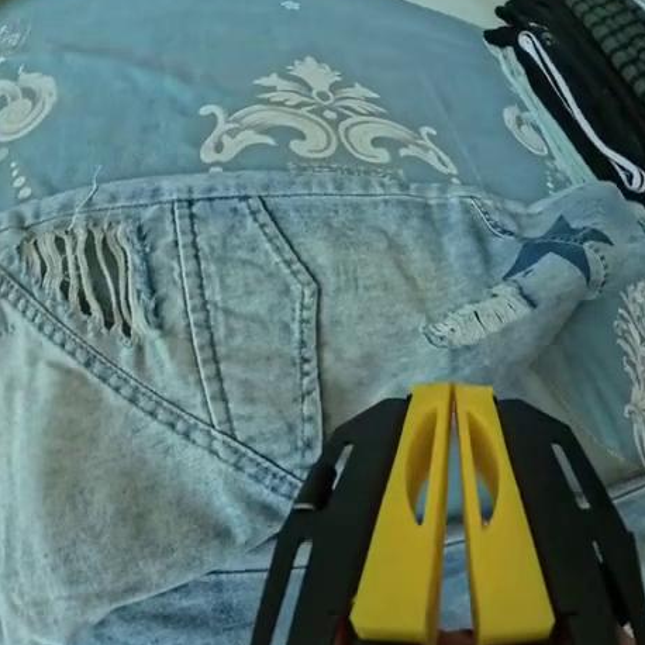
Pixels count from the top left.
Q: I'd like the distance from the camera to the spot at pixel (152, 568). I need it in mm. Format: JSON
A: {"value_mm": 175}
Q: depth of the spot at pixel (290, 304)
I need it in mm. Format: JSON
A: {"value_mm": 291}
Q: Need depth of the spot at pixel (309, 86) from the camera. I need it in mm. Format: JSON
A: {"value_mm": 416}
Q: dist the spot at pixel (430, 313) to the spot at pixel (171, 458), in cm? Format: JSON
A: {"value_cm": 22.2}
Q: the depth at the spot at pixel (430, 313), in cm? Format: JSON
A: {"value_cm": 32.1}
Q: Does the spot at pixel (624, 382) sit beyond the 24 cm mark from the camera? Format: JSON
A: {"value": true}
